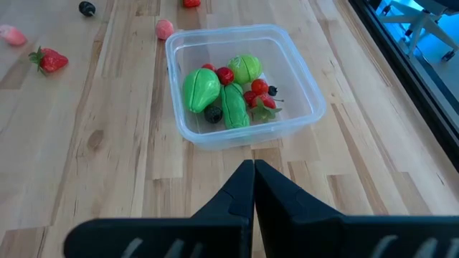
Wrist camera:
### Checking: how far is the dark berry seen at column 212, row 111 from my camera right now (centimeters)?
The camera is 31.5 centimeters from the dark berry seen at column 212, row 111.

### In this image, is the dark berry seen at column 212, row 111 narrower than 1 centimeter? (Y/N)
N

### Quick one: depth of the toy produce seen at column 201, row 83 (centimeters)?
Around 30.2 centimeters.

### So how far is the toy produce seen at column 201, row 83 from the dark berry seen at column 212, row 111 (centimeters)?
roughly 4.0 centimeters

